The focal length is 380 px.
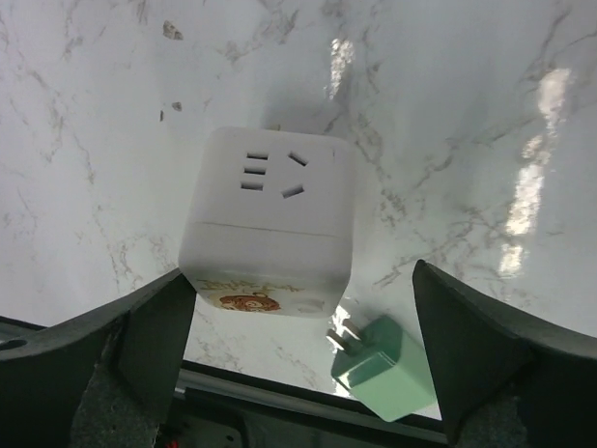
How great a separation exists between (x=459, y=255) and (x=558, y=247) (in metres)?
0.04

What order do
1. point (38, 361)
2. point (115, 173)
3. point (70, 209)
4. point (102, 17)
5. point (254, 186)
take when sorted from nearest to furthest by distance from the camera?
point (38, 361), point (254, 186), point (102, 17), point (115, 173), point (70, 209)

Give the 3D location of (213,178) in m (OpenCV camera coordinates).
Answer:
(-0.029, -0.016, 0.130)

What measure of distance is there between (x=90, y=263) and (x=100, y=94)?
0.12 meters

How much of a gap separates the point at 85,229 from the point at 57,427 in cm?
21.1

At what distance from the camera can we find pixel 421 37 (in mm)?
144

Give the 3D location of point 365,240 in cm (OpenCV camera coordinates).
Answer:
(3.4, 0.9, 19.0)

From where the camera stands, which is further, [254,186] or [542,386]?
[254,186]

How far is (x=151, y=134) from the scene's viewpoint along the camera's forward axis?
8.04 inches

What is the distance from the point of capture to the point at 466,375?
0.10 m

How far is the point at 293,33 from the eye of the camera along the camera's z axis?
0.521 feet

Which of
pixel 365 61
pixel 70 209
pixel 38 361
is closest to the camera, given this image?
pixel 38 361

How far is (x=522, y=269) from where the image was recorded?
0.559 ft

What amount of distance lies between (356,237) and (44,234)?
0.734 ft

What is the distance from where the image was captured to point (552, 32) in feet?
0.43

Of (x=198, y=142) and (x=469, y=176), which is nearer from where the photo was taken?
(x=469, y=176)

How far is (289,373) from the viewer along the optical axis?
0.827 ft

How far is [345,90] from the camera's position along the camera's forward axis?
162 millimetres

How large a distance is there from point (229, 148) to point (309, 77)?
0.180 feet

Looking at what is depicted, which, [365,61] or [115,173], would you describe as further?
[115,173]

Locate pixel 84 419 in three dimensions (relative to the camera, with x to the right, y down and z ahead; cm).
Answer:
(-4.3, 4.0, 7.7)

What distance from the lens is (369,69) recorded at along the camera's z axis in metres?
0.15
